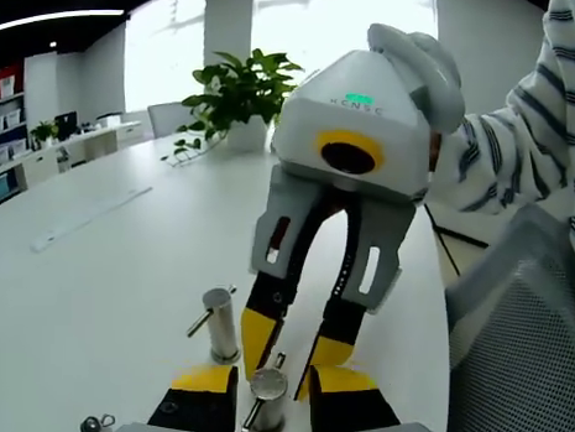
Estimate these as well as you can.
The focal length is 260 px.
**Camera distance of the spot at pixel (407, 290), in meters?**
0.279 meters

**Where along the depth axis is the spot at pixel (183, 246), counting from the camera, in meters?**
0.324 meters

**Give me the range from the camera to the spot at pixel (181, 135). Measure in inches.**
49.7 inches

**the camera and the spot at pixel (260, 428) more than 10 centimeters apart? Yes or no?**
yes

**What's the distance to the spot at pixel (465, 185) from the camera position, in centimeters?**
18.6 centimeters

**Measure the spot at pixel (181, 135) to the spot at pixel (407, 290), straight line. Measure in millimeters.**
1312 millimeters

